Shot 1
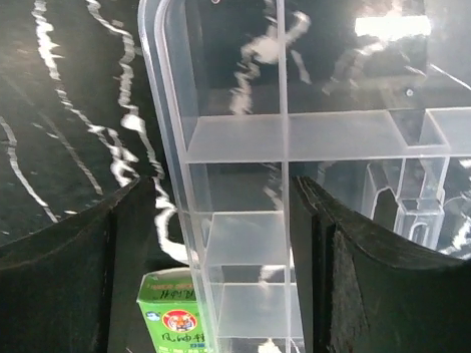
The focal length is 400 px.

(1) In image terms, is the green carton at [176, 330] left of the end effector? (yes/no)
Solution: Yes.
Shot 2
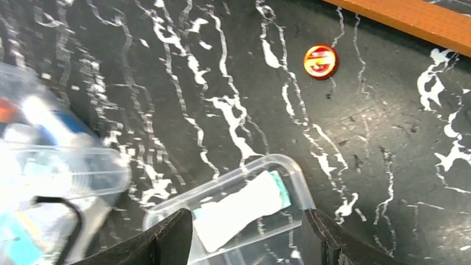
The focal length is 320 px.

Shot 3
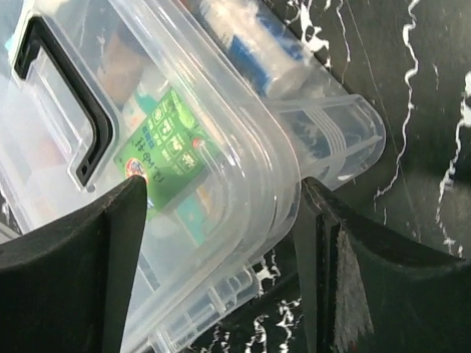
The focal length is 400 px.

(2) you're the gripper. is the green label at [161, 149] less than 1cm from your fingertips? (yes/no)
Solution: No.
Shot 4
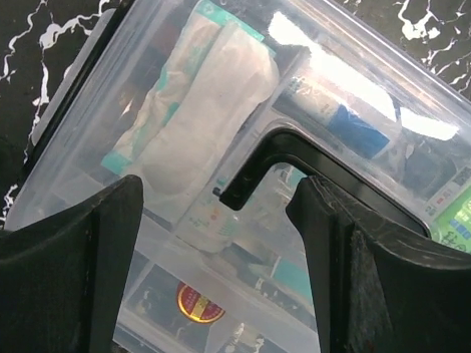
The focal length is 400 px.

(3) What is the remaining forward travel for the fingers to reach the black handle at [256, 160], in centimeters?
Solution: 0.6
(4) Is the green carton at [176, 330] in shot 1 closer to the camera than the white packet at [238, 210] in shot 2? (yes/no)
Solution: Yes.
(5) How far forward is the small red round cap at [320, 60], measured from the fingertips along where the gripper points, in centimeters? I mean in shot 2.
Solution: 14.3
